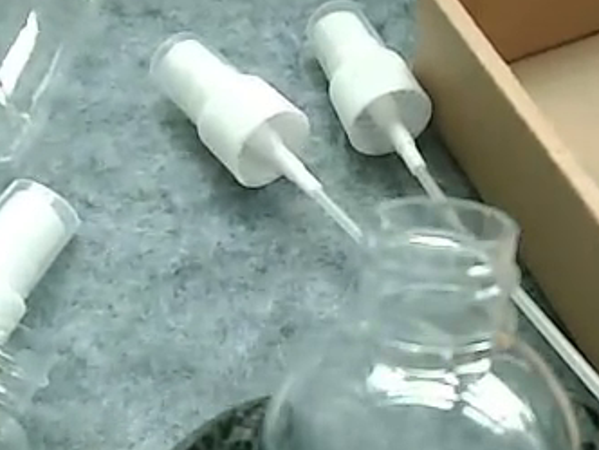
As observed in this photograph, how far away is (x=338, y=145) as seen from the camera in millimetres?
217

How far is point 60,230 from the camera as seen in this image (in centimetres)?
19.1

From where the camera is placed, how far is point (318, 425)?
0.106 meters

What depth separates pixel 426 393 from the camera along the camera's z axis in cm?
10.3

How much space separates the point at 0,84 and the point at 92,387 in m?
0.092

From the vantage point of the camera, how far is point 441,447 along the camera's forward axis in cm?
10.1

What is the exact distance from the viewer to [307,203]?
0.207m

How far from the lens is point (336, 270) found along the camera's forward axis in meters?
0.196

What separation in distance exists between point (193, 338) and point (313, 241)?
0.122 ft

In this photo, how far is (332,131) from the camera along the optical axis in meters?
0.219

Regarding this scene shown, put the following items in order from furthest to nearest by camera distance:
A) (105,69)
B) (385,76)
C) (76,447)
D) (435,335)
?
(105,69) > (385,76) > (76,447) > (435,335)

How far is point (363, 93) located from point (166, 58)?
0.167ft

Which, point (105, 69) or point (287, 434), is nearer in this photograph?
point (287, 434)

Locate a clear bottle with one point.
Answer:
[417, 371]

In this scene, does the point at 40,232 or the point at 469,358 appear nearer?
the point at 469,358

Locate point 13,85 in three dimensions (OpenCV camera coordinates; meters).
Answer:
(-0.074, -0.036, 0.228)

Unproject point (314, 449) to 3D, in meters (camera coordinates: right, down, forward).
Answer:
(0.002, 0.029, 0.105)

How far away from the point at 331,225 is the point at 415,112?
0.036m
